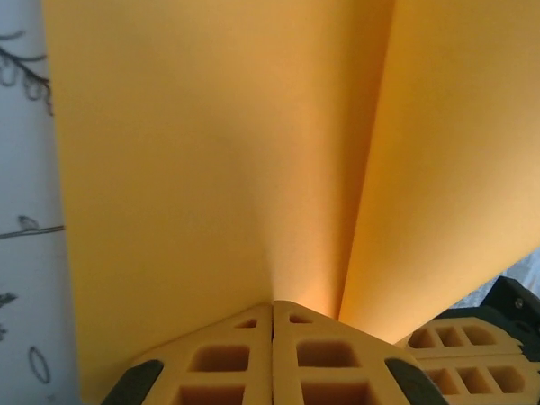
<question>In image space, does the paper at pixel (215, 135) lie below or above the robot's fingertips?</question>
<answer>above</answer>
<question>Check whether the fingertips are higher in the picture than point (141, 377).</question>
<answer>yes</answer>
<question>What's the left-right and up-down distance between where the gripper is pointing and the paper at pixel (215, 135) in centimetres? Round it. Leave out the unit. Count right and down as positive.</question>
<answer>-1, -5</answer>
